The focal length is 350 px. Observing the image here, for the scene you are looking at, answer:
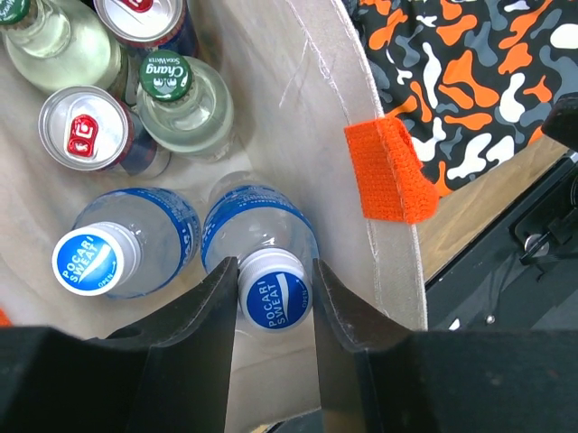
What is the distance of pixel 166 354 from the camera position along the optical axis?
61 mm

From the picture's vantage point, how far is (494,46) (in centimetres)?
37.5

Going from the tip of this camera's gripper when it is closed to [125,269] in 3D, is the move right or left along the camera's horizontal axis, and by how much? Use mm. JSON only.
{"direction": "left", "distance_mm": 66}

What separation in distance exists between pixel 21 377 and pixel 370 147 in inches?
4.54

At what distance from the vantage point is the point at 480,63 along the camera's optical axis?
1.227ft

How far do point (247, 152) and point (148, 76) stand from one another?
6.54 inches

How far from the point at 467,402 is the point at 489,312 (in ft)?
1.439

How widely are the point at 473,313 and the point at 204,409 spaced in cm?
39.4

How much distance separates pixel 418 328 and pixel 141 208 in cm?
14.7

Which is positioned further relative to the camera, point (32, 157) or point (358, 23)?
point (358, 23)

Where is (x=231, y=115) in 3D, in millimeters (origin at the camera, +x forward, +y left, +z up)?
(257, 44, 77)

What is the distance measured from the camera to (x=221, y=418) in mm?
107

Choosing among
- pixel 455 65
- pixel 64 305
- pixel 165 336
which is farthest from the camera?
pixel 455 65

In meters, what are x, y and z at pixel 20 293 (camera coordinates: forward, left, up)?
(0.143, 0.111, -0.030)

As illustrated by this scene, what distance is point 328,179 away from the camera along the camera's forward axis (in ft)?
0.593

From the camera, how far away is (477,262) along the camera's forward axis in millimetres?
399

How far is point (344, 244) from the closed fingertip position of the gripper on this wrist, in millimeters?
44

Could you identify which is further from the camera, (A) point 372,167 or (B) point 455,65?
(B) point 455,65

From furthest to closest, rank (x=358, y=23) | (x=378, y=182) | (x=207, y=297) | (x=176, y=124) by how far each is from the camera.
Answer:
(x=358, y=23) → (x=176, y=124) → (x=378, y=182) → (x=207, y=297)

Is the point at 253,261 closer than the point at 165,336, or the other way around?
the point at 165,336

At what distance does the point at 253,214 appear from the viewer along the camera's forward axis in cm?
17.9

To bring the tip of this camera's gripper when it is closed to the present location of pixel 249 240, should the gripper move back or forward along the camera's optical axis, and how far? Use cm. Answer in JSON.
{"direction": "forward", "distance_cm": 2.8}

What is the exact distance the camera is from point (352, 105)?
0.438ft

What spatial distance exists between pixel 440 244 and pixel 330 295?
1.081ft

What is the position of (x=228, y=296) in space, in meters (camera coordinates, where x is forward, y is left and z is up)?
(0.115, 0.021, -0.025)

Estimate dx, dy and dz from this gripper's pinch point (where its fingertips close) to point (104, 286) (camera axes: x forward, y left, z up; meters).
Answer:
(0.002, 0.074, -0.009)

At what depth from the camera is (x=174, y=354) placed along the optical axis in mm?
65
